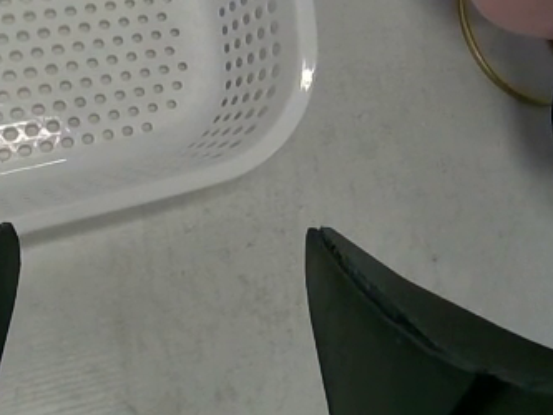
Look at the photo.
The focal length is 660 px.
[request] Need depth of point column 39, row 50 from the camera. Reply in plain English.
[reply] In camera coordinates, point column 39, row 50 has a depth of 0.352 meters.
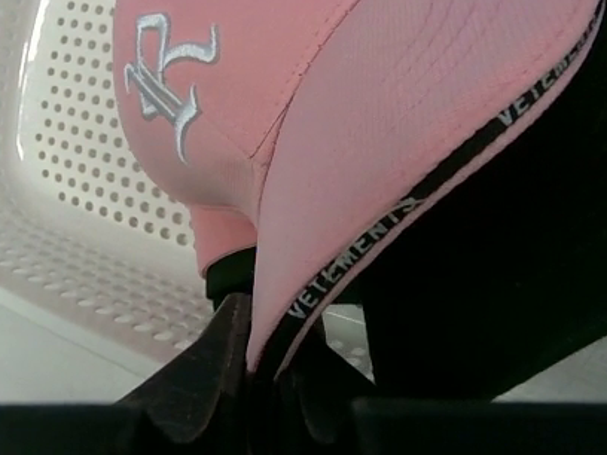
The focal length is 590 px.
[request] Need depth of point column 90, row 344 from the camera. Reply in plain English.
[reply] In camera coordinates, point column 90, row 344 has a depth of 0.249 meters.
